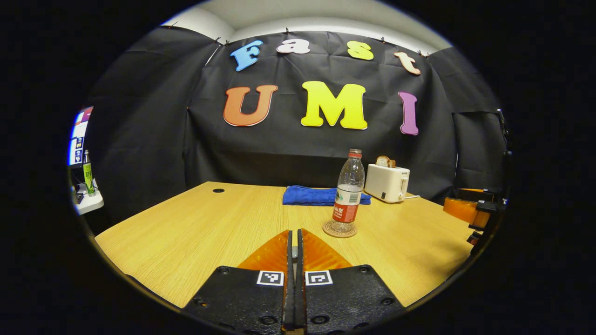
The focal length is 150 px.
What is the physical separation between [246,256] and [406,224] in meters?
0.430

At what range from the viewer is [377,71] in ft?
2.004

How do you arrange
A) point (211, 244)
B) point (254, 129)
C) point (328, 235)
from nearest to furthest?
point (211, 244) → point (328, 235) → point (254, 129)

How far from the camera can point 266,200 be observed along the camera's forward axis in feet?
1.752

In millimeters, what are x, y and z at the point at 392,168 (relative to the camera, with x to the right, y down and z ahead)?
(382, -15, 504)

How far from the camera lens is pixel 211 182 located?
2.404ft

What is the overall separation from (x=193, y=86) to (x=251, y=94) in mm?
473

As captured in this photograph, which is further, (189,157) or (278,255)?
(189,157)

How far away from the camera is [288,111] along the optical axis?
0.694 meters

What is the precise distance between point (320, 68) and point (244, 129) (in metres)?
0.590

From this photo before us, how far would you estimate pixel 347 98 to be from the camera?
656 mm

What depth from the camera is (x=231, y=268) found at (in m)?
0.068

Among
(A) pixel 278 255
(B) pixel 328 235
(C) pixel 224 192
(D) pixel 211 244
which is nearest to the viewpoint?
(A) pixel 278 255

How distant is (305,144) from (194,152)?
0.662 metres

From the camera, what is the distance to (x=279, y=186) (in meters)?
0.739

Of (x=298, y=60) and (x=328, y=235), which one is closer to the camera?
(x=328, y=235)

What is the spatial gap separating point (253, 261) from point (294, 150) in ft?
2.111

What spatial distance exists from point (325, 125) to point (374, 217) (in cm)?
51.8

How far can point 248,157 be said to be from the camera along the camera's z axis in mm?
719

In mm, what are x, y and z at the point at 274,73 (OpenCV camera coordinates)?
(-132, -654, 690)

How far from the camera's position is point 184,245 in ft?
0.650

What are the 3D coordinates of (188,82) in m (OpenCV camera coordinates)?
(-0.718, -0.671, 0.607)

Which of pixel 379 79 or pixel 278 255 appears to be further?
pixel 379 79
